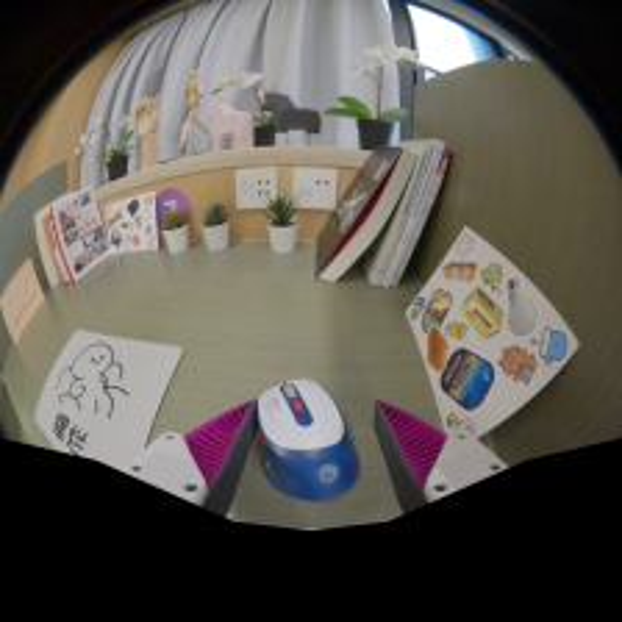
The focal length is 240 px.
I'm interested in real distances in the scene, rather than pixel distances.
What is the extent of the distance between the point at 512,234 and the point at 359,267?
0.944 feet

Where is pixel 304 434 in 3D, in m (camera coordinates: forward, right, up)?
(0.140, -0.005, -0.079)

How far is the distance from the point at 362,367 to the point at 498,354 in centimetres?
14.3

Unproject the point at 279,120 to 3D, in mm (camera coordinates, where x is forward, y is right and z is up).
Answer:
(421, -74, 429)

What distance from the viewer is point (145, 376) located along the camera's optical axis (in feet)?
0.721

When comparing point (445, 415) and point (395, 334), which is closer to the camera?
point (445, 415)

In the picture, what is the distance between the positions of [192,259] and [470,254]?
1.572 feet

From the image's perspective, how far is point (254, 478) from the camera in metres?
0.153

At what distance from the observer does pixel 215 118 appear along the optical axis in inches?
16.21

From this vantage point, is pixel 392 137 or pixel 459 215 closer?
pixel 459 215

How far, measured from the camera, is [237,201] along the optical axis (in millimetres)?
459

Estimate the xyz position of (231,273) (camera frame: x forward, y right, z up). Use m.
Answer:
(0.403, -0.138, 0.064)

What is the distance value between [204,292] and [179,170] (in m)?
0.320

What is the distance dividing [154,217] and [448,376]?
651 mm

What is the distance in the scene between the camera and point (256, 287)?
369mm

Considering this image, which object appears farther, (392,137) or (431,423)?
(392,137)

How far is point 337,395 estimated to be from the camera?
0.733 feet

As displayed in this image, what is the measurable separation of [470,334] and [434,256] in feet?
0.586

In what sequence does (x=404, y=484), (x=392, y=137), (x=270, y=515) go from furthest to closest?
(x=392, y=137), (x=270, y=515), (x=404, y=484)

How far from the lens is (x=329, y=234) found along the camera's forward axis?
1.400ft

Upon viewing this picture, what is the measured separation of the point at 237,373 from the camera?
239 millimetres

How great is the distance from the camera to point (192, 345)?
0.266 m

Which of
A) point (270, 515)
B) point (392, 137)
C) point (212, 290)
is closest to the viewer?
point (270, 515)
